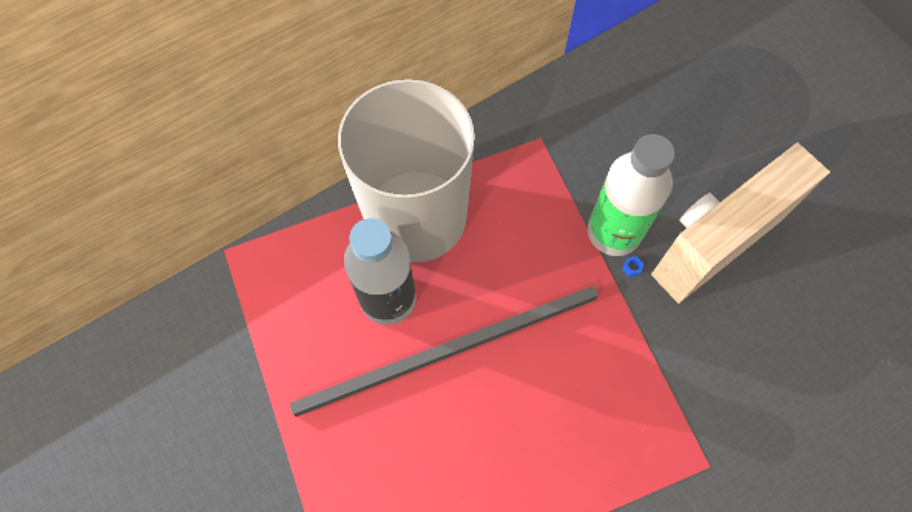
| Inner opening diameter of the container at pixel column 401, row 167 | 9.9 centimetres |
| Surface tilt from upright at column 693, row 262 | 0 deg |
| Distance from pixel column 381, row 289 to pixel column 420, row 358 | 9.0 centimetres |
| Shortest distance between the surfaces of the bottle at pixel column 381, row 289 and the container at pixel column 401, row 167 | 0.9 centimetres |
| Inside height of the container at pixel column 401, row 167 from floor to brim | 13.4 centimetres |
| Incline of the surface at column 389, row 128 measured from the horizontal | 88 deg |
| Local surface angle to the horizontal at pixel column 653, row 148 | 0 deg |
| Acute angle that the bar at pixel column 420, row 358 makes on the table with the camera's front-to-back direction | 69 deg |
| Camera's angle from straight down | 23 deg |
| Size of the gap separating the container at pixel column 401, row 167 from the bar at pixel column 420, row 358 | 8.1 centimetres |
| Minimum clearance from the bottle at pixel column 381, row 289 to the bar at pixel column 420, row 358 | 3.6 centimetres |
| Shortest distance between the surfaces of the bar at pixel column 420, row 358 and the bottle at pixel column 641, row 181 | 3.9 centimetres |
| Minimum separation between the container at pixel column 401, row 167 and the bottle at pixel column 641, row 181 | 11.0 centimetres |
